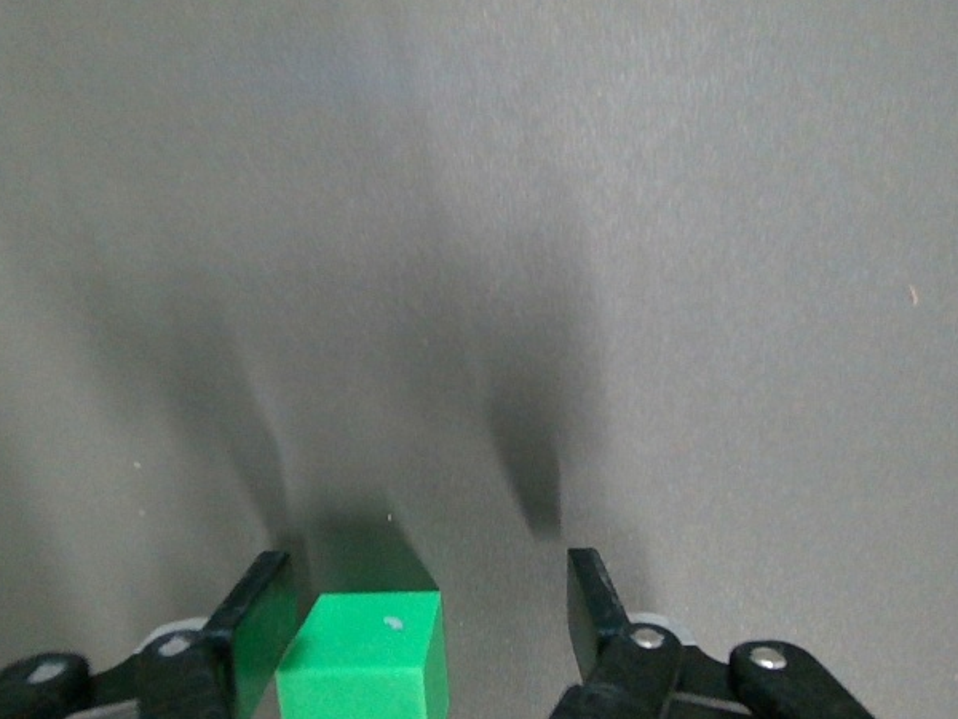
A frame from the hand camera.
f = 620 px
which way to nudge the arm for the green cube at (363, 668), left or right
Left
